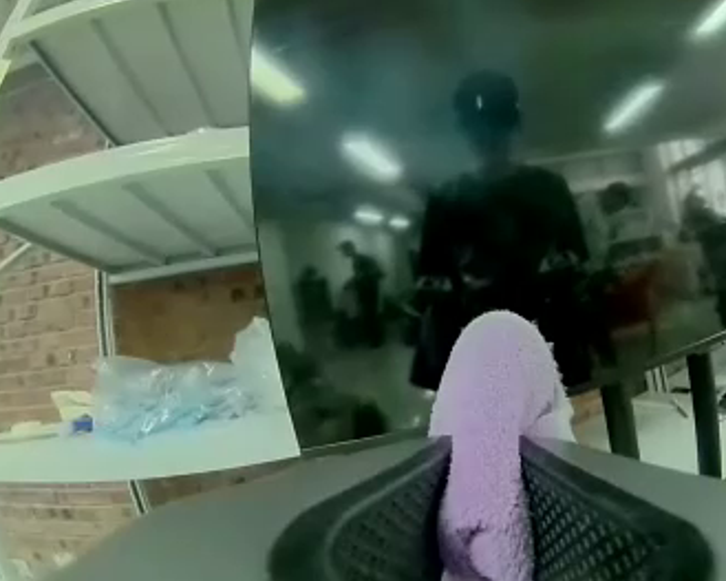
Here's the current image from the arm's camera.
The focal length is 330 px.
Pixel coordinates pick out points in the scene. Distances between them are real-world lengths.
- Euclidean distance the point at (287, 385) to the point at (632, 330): 42.5 centimetres
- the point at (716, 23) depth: 28.2 centimetres
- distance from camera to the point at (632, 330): 32.7 centimetres
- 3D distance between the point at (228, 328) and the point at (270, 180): 83.3 centimetres
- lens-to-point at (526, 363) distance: 10.0 centimetres
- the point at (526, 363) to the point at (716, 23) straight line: 81.1 centimetres
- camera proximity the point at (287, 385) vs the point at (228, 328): The point at (287, 385)
